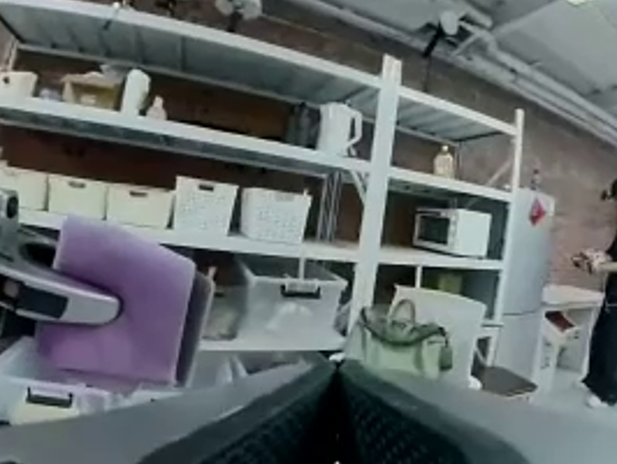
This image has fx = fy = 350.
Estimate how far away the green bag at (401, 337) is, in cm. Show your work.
Real size ≈ 42.7 cm
Endpoints: (354, 330), (448, 344)
Apparent size = √((448 − 354)² + (344 − 330)²) = 95 px
Distance = focal length × real size / apparent size = 350 × 42.7 / 95 = 157.3 cm
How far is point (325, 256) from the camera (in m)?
1.55
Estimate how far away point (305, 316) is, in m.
1.47
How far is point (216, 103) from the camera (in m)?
1.93
